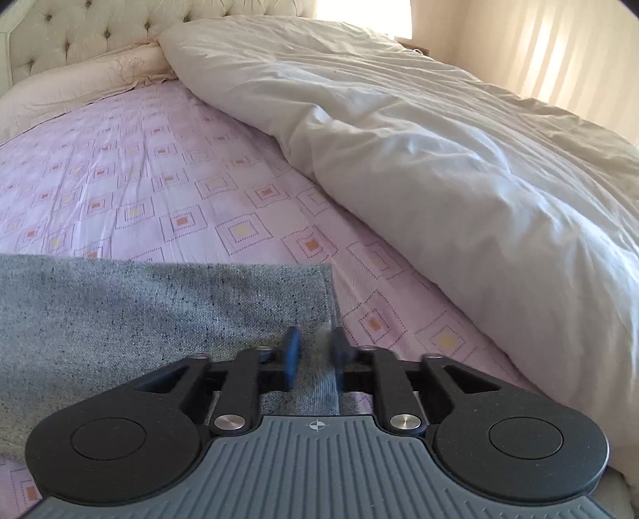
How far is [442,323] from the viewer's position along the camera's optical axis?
0.187 metres

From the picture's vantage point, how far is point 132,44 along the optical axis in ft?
2.128

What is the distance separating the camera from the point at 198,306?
15.6 centimetres

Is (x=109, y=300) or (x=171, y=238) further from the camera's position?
(x=171, y=238)

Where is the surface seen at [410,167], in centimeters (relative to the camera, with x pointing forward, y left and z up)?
(20.0, -6.6, 7.3)

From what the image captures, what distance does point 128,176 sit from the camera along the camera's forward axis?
264mm

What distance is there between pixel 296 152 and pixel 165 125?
24.1 cm

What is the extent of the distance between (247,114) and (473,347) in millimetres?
336

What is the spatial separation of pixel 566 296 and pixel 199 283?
0.219 metres

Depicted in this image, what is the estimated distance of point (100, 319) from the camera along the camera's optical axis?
5.61 inches

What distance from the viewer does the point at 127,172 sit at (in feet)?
0.881

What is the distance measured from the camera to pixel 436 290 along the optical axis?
0.206 meters

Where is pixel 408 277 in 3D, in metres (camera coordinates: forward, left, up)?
(0.211, -0.065, -0.006)

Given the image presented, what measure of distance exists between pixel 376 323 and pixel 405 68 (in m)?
0.629

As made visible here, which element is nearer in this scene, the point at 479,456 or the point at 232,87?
the point at 479,456

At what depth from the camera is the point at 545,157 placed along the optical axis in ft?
0.988

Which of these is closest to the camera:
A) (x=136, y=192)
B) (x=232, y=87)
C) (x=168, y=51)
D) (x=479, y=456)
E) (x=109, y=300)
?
(x=479, y=456)

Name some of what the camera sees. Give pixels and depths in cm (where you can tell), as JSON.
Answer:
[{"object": "duvet", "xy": [439, 159], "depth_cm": 20.0}, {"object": "headboard", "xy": [80, 36]}, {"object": "pillow", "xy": [80, 88]}]
